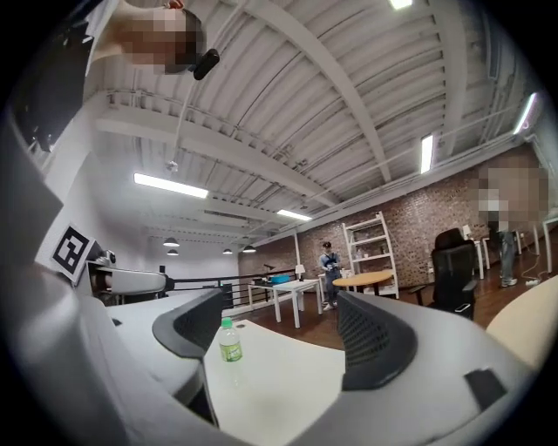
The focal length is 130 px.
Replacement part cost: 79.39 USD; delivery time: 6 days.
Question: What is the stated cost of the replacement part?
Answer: 79.39 USD

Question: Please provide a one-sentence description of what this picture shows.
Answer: A wide-angle view shows a gripper above a white table with a green-labelled bottle, in a spacious room with people, tables, an office chair and a white shelving unit.

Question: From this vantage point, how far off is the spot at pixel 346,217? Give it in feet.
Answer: 13.3

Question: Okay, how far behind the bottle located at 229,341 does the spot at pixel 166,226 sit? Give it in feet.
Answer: 11.7

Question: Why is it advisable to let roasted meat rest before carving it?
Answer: Resting allows the juices to redistribute, so that the meat remains moist when it is carved.

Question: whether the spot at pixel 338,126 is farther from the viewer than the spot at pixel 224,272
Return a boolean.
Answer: false

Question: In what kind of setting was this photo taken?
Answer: The photo was taken in a large indoor workspace with a high white ceiling and dark wooden flooring.

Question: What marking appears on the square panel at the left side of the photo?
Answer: The panel bears a black-and-white blocky pattern resembling a fiducial marker.

